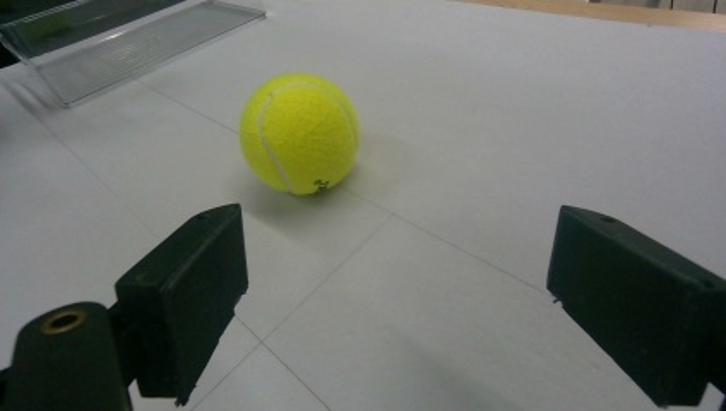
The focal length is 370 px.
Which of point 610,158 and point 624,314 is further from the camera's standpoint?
point 610,158

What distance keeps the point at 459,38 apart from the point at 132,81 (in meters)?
0.330

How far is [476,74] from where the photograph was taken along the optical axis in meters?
0.301

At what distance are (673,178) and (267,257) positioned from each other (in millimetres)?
222

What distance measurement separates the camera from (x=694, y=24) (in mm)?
356

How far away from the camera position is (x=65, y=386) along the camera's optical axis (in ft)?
0.151

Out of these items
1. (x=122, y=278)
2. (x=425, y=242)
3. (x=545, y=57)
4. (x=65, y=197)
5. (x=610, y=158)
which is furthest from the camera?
(x=545, y=57)

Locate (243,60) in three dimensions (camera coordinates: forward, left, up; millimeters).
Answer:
(381, 122, 148)

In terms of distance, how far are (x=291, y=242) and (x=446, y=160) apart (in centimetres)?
10.7

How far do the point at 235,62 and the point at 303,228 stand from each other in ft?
0.830

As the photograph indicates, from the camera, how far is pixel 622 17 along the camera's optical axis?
39.0 centimetres

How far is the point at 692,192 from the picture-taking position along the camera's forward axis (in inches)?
7.53

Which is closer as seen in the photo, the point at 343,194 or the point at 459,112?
the point at 343,194

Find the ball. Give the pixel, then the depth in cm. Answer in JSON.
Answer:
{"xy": [300, 131], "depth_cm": 18.2}

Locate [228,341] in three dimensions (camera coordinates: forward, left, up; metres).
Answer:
(0.166, 0.060, -0.061)

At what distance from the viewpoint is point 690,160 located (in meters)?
0.207

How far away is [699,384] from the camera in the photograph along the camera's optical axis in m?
0.065

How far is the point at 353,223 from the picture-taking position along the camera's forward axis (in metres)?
0.206
